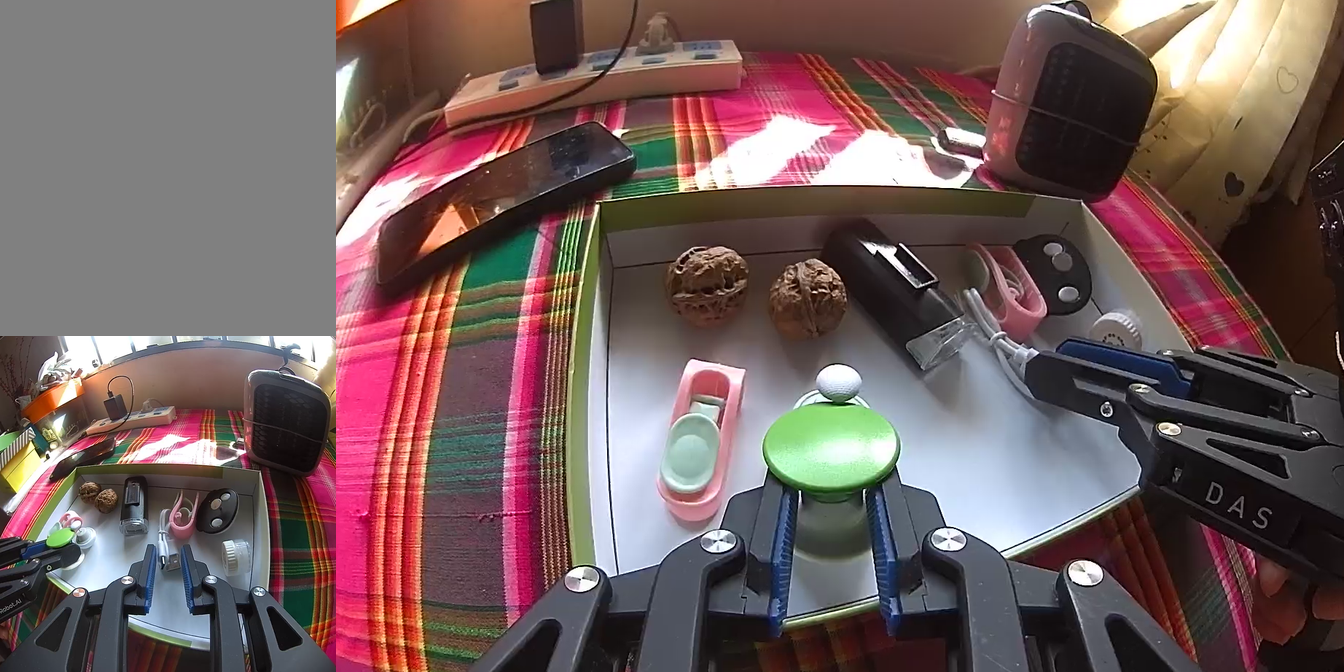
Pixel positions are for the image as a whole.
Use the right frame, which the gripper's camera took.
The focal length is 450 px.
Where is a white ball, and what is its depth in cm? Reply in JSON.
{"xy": [838, 384], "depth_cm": 12.1}
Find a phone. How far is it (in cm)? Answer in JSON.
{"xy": [502, 203], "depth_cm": 17.7}
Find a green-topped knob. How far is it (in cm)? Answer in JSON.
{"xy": [832, 446], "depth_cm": 10.2}
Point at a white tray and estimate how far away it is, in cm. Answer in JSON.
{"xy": [599, 355], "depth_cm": 13.2}
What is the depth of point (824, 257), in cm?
18.5
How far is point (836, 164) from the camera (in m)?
0.254
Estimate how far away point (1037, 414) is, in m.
0.164
